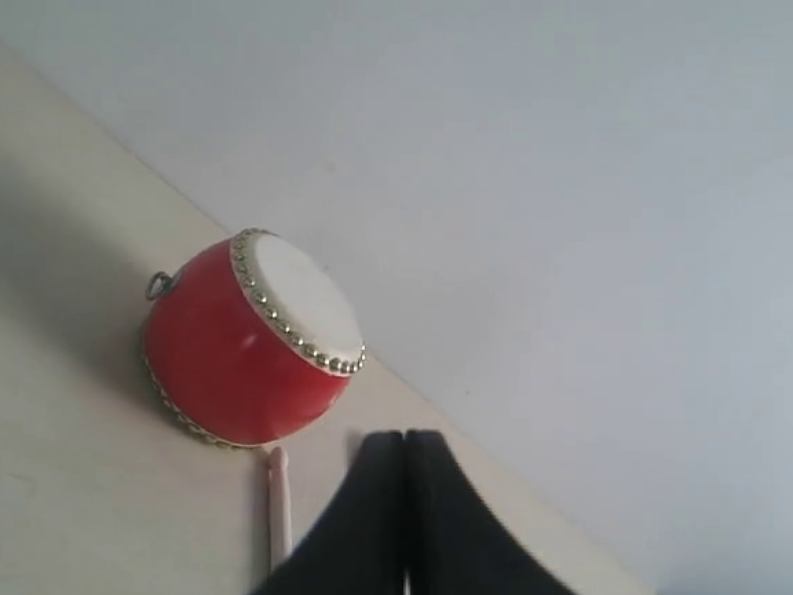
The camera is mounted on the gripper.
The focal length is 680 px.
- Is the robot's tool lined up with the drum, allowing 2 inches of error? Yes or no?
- No
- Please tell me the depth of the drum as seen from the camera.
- 15.8 inches
